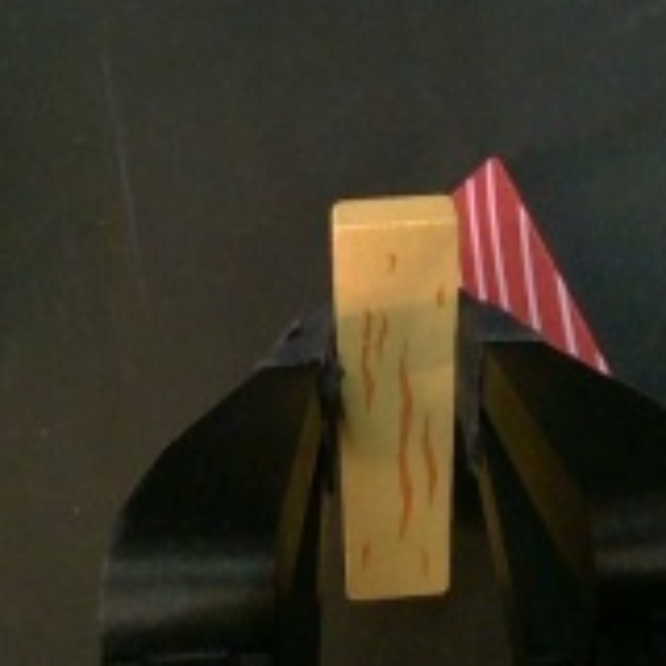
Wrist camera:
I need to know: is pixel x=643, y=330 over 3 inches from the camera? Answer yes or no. Yes
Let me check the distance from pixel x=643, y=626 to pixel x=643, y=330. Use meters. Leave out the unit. 0.098
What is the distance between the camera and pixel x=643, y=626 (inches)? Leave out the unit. 2.8
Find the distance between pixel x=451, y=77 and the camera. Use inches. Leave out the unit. 6.9
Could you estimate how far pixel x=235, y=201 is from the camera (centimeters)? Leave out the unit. 20.4
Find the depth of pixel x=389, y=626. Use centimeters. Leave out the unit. 18.5
